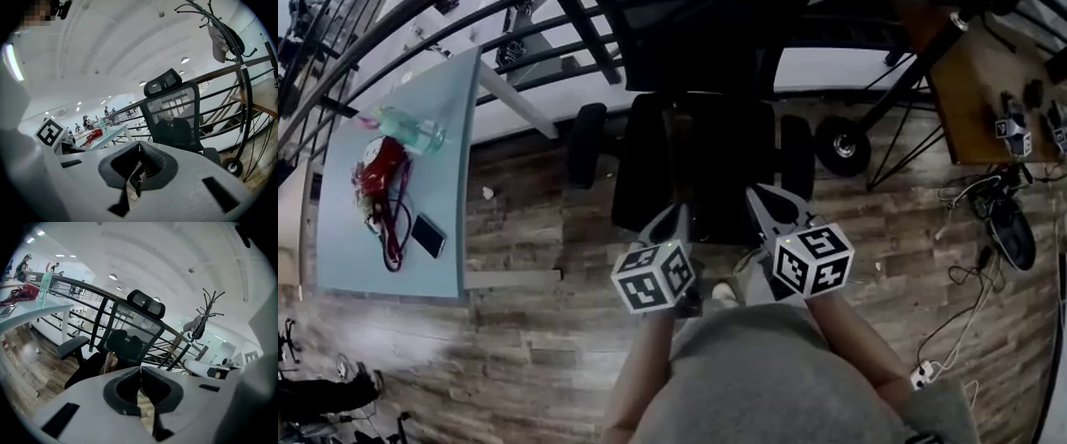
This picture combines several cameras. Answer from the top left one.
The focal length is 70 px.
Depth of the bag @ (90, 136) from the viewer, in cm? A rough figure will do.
81 centimetres.

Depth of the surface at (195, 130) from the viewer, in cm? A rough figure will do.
36 centimetres.

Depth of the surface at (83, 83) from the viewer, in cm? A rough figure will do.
278 centimetres.

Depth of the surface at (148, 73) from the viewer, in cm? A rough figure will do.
450 centimetres.

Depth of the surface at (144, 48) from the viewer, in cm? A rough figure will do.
257 centimetres.

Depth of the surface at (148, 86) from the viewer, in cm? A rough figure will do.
61 centimetres.

